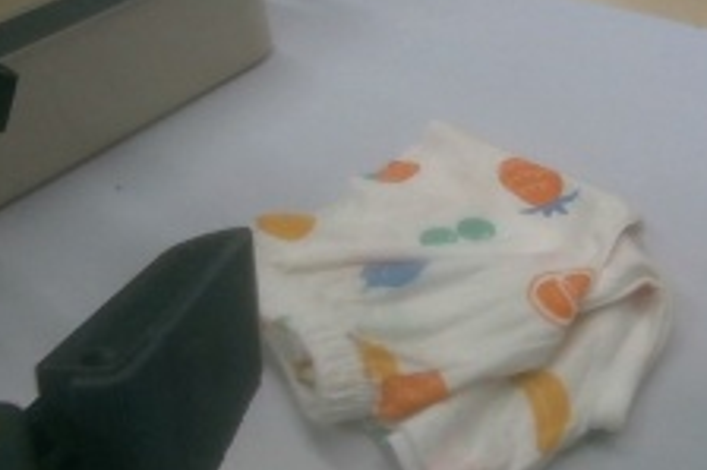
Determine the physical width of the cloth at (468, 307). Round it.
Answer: 14 cm
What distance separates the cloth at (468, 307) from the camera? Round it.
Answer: 24 cm
